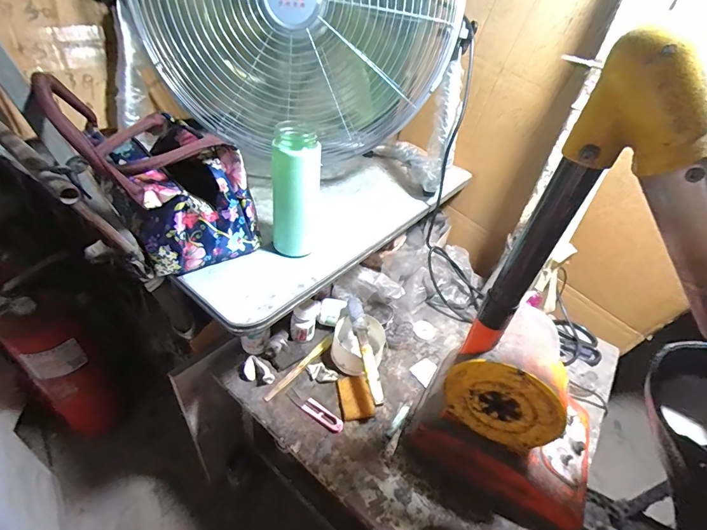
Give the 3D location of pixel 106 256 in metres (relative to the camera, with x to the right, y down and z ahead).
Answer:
(-0.297, -0.010, 0.439)

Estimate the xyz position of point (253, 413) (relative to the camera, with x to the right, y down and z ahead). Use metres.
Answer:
(-0.153, 0.226, 0.556)

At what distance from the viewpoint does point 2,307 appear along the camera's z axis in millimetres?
649

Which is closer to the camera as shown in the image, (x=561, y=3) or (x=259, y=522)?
(x=561, y=3)

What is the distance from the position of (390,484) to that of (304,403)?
6.68 inches

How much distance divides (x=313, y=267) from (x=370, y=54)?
0.329m

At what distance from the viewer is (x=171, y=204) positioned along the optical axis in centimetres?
44.5

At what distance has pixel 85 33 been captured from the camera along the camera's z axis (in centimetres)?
58.4

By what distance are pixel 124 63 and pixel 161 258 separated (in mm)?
337

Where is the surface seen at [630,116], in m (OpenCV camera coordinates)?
(0.187, -0.100, 0.246)

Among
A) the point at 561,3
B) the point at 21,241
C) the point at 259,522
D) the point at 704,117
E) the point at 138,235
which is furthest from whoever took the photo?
the point at 21,241

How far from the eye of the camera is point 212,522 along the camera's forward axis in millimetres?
761

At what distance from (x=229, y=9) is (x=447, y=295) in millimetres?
623

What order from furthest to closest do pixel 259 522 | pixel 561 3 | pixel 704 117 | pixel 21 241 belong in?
pixel 21 241, pixel 259 522, pixel 561 3, pixel 704 117

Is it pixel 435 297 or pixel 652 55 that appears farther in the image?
pixel 435 297

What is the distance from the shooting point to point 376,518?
469 millimetres

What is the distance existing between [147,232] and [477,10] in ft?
2.227

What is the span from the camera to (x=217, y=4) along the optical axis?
50.2cm

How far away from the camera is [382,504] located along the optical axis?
0.481 metres

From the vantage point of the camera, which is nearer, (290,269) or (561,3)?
(290,269)

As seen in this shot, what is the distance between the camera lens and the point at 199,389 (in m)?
0.621

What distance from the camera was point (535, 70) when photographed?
26.69 inches

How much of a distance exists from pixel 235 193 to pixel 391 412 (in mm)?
408
